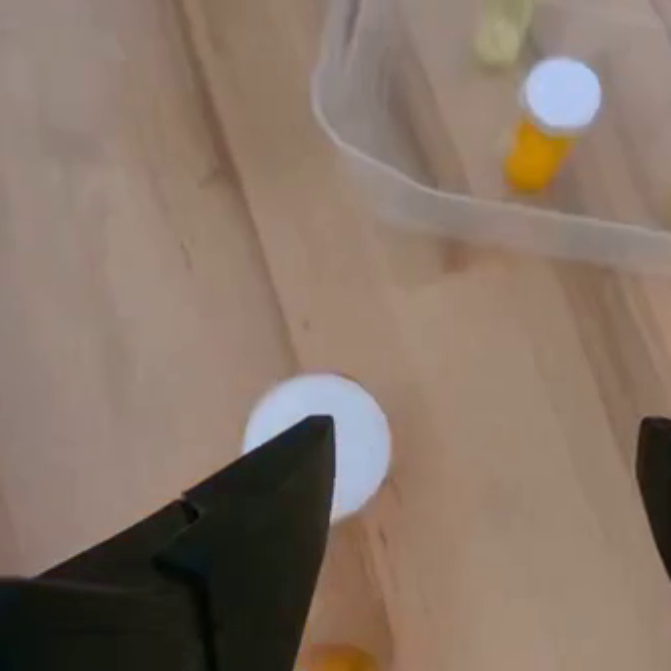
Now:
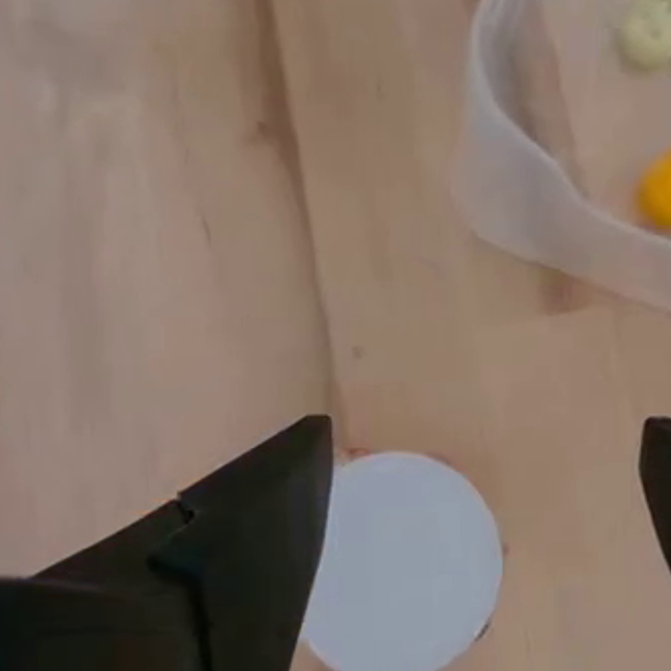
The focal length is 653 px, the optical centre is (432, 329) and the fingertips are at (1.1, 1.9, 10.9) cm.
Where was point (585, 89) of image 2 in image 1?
[453, 96]
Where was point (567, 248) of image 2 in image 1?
[449, 224]
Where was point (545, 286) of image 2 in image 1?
[442, 251]
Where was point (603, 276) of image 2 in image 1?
[483, 238]
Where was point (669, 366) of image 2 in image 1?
[554, 304]
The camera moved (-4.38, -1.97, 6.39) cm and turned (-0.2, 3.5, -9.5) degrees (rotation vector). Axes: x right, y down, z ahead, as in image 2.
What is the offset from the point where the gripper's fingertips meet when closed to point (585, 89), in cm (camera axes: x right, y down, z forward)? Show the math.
In image 1: (453, 96)
Lens distortion: small
Corrected for the turn = (453, 96) rotated by (0.2, -3.5, 9.5) degrees = (452, 97)
Disparity in x = 452 - 585 = -133 px
Pixels from centre = 452 - 432 = 20 px
Depth = (focal length * move right - pixels from centre * move ahead) / disparity = (653 * (-4.38) - 20 * 6.39) / (-133) = (-2860.14 - 127.8) / (-133) = -2987.94 / (-133) = 22.5 cm
Right of the camera = (x - centre x) * depth / focal length = (585 - 432) * 22.5 / 653 = 5.3 cm
Down from the camera = (y - centre y) * depth / focal length = (89 - 329) * 22.5 / 653 = -8.3 cm
Offset = (right, down, depth) - fingertips = (5.3, -8.3, 22.5) - (1.1, 1.9, 10.9) = (4.2, -10.2, 11.6) cm
Between the fingers? no
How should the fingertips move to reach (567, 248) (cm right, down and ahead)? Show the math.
In image 1: (449, 224)
Lens distortion: small
Corrected for the turn = (449, 224) rotated by (0.2, -3.5, 9.5) degrees = (427, 223)
Disparity in x = 427 - 567 = -140 px
Pixels from centre = 427 - 432 = -5 px
Depth = (focal length * move right - pixels from centre * move ahead) / disparity = (653 * (-4.38) - (-5) * 6.39) / (-140) = (-2860.14 - (-31.95)) / (-140) = -2828.19 / (-140) = 20.2 cm
Right of the camera = (x - centre x) * depth / focal length = (567 - 432) * 20.2 / 653 = 4.2 cm
Down from the camera = (y - centre y) * depth / focal length = (248 - 329) * 20.2 / 653 = -2.5 cm
Offset = (right, down, depth) - fingertips = (4.2, -2.5, 20.2) - (1.1, 1.9, 10.9) = (3.1, -4.4, 9.3) cm
Between the fingers? no
